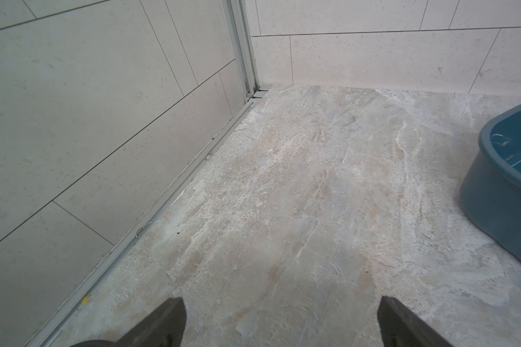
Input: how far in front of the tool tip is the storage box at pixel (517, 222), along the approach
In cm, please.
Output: 6.2 cm.
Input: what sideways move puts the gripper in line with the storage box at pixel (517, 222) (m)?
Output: My estimate is 0.171 m to the right.
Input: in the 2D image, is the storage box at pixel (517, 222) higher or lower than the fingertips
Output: In the 2D image, the storage box at pixel (517, 222) appears higher than the fingertips.
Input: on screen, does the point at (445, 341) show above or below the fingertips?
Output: The point at (445, 341) appears below the fingertips in the shot.
